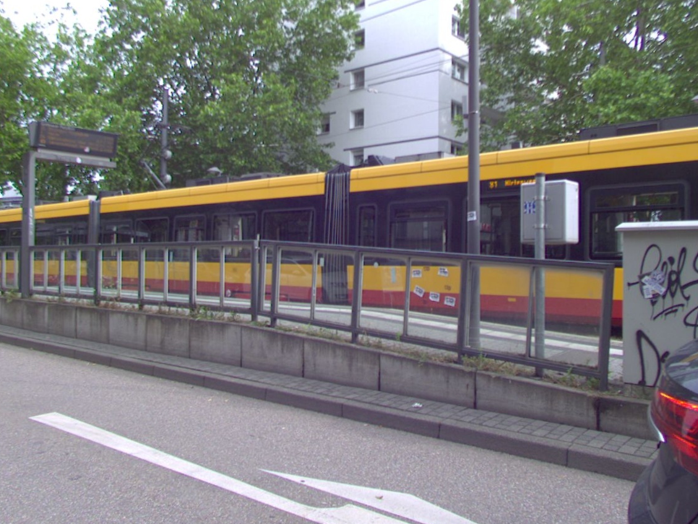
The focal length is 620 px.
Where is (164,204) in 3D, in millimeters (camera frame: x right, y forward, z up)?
(-5540, 18326, 1665)

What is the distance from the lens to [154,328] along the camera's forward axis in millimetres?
8229

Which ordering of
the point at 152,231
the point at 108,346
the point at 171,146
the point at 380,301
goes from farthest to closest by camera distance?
the point at 171,146 > the point at 152,231 > the point at 380,301 > the point at 108,346

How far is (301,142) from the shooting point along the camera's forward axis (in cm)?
3839

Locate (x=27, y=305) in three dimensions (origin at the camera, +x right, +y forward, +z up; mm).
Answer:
(-5673, 10760, -746)

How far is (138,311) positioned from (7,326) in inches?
167

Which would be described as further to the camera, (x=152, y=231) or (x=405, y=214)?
(x=152, y=231)

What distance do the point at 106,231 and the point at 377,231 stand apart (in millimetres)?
11647

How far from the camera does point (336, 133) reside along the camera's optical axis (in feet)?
146

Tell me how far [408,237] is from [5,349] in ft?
30.1

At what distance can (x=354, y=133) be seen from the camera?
43495mm

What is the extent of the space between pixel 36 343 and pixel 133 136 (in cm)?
2707

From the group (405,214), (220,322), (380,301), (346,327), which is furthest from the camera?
(405,214)

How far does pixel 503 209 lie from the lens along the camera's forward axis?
1381 centimetres

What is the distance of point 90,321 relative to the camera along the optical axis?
9.34 m

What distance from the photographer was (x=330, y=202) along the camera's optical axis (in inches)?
553

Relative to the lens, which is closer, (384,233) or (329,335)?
(329,335)

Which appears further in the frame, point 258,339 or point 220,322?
point 220,322

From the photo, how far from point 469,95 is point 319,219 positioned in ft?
28.5

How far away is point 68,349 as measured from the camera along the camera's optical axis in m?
8.91

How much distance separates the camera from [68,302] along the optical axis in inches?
399

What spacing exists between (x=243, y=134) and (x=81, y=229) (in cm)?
1456

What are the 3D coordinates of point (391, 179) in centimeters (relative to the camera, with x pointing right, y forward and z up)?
(89, 1298, 168)
